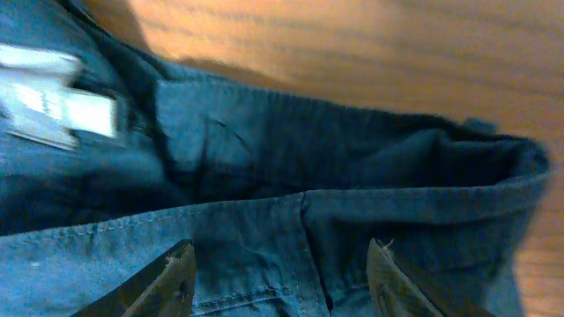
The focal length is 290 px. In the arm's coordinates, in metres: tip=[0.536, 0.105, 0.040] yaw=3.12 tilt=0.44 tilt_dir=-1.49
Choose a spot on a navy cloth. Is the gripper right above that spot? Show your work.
Navy cloth: pixel (277, 176)
Where the gripper would land: (282, 236)
Gap right in the image ≈ -0.004 m
Gap up in the image ≈ 0.026 m
Image right, in the arm's axes = (cos(yaw), sin(yaw)) = (cos(3.12), sin(3.12)) = (-1.000, 0.022)
Image up, in the arm's axes = (-sin(yaw), cos(yaw)) = (-0.022, -1.000)
Move = gap right · image right + gap up · image up = -0.004 · (-1.000, 0.022) + 0.026 · (-0.022, -1.000) = (0.003, -0.026) m
Goal = tip + move = (0.536, 0.105) + (0.003, -0.026) = (0.539, 0.079) m
Distance to move = √(0.003² + (-0.026)²) = 0.026 m
Lined up (within 0.02 m)? 0.026 ≥ 0.02, so no
